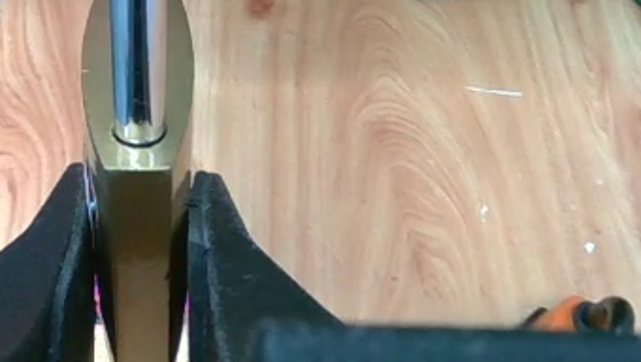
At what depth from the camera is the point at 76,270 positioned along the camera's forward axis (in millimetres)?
96

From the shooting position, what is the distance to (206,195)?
12.5 centimetres

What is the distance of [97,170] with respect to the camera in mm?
102

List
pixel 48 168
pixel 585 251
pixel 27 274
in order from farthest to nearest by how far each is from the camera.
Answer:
pixel 585 251
pixel 48 168
pixel 27 274

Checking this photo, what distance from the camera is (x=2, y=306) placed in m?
0.081

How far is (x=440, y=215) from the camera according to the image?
0.325 m

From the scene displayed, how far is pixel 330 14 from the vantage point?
356 mm

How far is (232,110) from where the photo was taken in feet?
1.081

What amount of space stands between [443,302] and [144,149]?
0.225 metres

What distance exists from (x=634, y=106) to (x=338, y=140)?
4.94 inches

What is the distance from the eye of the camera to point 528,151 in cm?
34.2

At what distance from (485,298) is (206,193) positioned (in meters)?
0.206

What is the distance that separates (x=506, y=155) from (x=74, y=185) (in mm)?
240

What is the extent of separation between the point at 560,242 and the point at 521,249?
0.053 feet

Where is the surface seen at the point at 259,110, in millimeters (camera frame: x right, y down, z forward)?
(-26, -29, 331)

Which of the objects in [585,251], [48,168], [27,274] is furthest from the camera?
[585,251]

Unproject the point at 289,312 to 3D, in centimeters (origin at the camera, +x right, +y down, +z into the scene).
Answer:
(-0.4, 1.3, 8.6)

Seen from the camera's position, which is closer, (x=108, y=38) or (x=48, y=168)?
(x=108, y=38)

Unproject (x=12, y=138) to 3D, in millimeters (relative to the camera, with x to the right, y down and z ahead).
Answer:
(-123, -16, 309)

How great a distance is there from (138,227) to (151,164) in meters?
0.011

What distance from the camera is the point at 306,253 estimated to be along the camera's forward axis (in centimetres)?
31.0

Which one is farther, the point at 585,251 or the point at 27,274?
the point at 585,251
